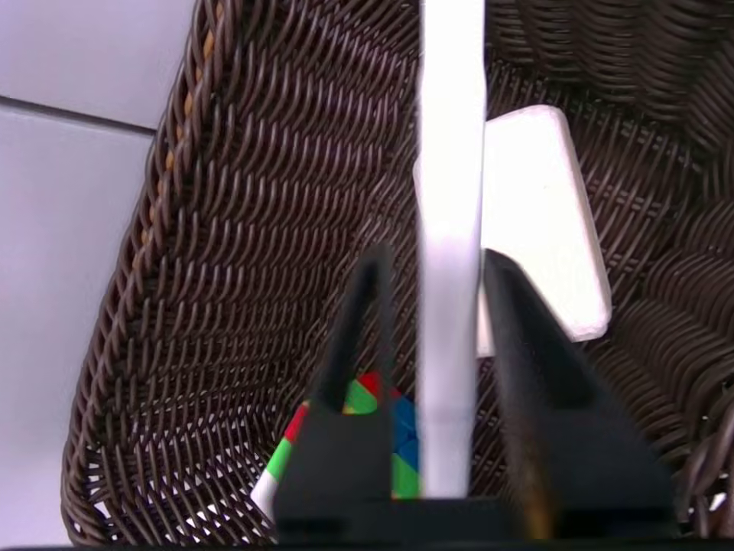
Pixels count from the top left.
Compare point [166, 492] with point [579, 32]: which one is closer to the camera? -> Point [579, 32]
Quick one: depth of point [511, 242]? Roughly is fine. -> 169 mm
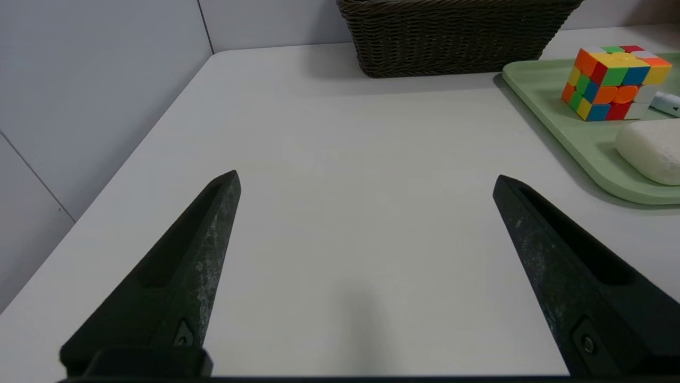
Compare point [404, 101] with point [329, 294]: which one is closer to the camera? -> Point [329, 294]
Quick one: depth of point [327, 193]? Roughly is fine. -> 290 mm
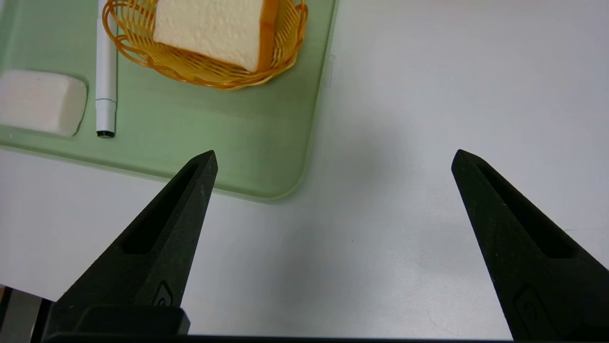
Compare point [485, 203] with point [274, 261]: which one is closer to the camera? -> Point [485, 203]
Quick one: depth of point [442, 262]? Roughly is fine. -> 241 mm
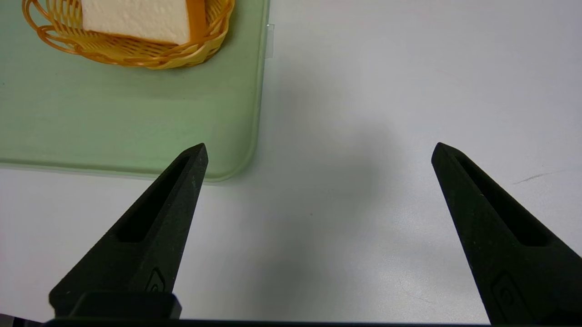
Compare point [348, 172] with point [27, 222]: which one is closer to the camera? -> Point [348, 172]
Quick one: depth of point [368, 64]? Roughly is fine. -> 232 mm
